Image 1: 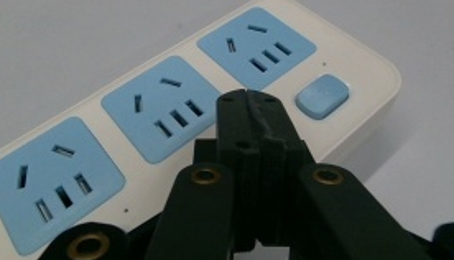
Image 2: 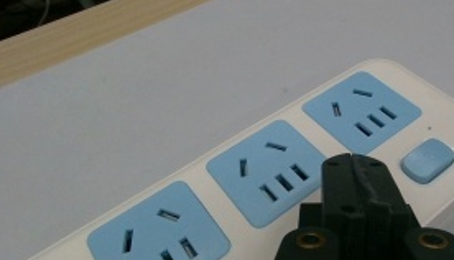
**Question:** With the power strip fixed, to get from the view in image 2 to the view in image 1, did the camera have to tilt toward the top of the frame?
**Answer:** no

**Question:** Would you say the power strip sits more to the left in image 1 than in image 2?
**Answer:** yes

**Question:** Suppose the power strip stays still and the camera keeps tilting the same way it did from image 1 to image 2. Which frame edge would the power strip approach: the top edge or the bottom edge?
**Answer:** the bottom edge

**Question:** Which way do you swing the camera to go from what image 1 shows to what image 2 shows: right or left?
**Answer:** left

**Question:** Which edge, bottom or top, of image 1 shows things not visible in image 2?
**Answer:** bottom

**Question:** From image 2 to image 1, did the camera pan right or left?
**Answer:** right

